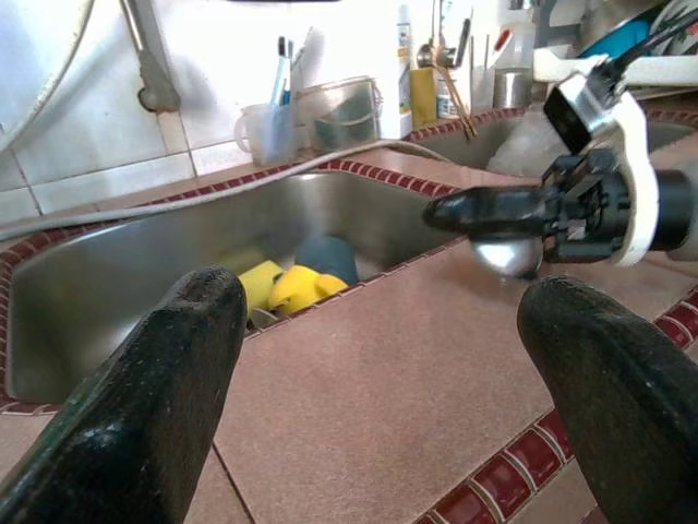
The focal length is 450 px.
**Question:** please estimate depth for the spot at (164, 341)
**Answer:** 6.7 cm

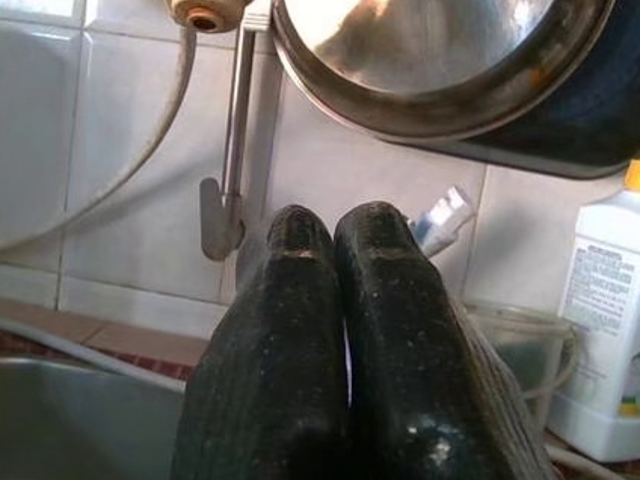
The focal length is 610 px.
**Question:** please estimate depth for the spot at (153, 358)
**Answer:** 52.3 cm

